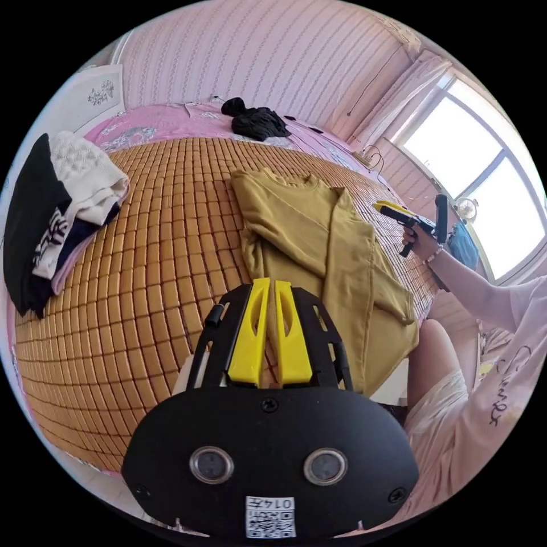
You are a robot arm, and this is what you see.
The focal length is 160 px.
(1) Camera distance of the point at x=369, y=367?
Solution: 27.4 cm from the camera.
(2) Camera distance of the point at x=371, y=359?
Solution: 28.3 cm from the camera.
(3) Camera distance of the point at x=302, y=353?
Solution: 7.0 cm from the camera.
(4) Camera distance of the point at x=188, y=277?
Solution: 23.5 cm from the camera.
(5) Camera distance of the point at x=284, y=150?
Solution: 60.2 cm from the camera.
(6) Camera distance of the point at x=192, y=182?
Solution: 32.8 cm from the camera.
